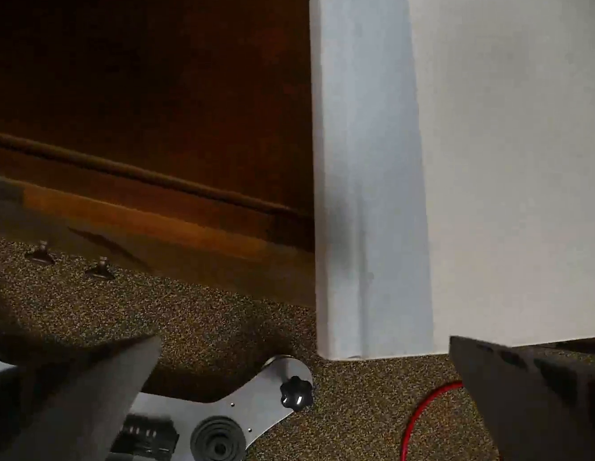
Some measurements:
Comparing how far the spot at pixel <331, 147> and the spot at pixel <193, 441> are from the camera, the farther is the spot at pixel <193, 441>.
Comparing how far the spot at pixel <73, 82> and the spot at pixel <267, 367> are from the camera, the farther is the spot at pixel <267, 367>.
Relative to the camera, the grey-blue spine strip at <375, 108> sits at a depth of 0.161 m.
